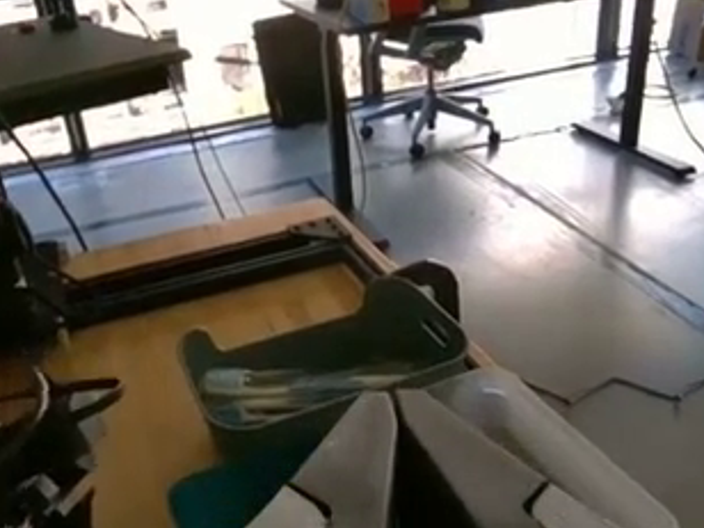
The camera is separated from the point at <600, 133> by 357 cm.
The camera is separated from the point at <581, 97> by 399 cm.
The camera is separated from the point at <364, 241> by 86 cm.
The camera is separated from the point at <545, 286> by 243 cm.
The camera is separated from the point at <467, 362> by 55 cm.
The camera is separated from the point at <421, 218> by 297 cm.
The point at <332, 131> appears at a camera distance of 283 cm.
